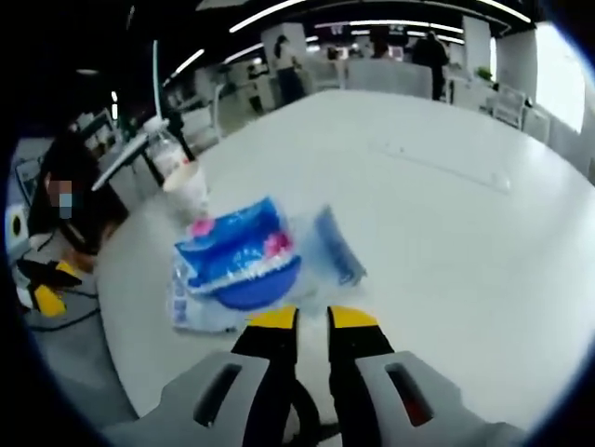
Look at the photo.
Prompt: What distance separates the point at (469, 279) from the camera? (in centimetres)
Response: Maybe 14.2 centimetres.

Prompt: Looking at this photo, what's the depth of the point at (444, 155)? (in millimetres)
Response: Maybe 295 millimetres.

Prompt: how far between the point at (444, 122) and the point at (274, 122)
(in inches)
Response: Around 20.5 inches, point to point.

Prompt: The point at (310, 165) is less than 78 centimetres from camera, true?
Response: Yes

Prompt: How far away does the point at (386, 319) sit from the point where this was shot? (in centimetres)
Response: The point at (386, 319) sits about 14.3 centimetres away.

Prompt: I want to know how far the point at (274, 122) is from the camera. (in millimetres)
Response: The camera is 565 millimetres from the point at (274, 122).

